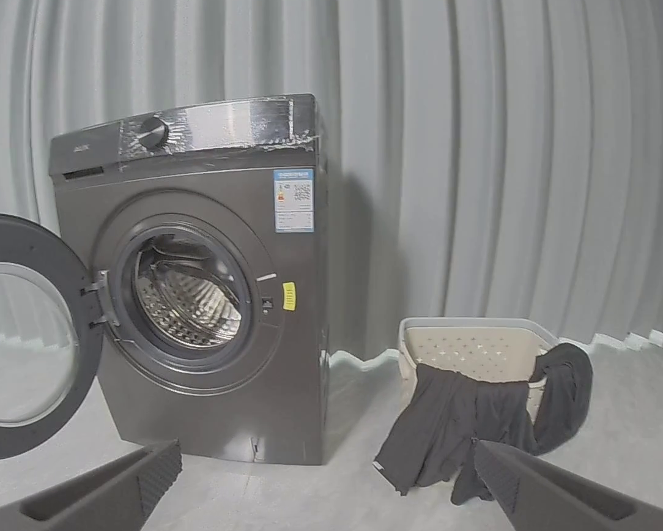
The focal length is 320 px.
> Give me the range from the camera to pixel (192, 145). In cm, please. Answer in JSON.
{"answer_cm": 51.9}
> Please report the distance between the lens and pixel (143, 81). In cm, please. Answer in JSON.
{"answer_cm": 95.6}
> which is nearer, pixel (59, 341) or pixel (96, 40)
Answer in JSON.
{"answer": "pixel (59, 341)"}
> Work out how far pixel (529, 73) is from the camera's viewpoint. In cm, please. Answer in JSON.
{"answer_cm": 96.0}
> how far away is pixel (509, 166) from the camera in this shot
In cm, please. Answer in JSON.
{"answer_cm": 108.7}
